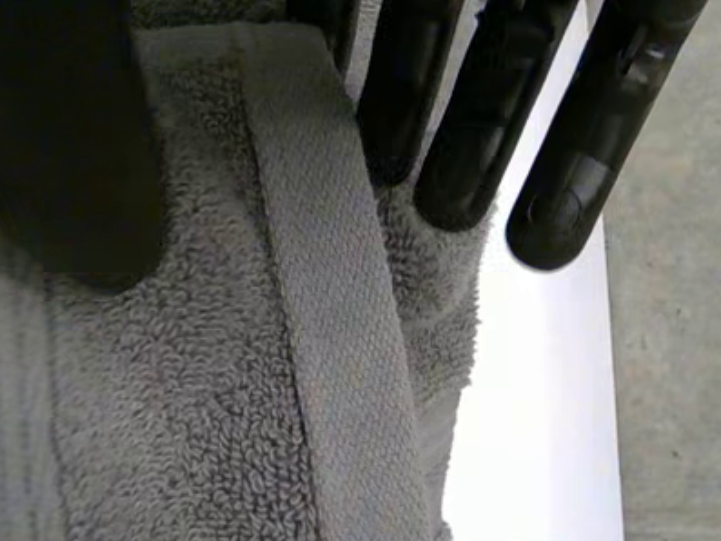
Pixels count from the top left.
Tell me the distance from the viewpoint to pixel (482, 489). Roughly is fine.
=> 13 inches
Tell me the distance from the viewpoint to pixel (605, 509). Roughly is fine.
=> 19 inches
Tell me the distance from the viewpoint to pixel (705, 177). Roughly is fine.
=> 23 inches
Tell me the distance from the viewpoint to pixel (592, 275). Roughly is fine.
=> 22 inches
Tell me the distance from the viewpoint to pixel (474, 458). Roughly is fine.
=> 13 inches
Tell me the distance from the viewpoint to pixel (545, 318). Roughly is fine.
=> 18 inches
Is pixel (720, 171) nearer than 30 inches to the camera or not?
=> Yes
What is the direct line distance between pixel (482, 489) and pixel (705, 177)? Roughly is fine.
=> 16 inches
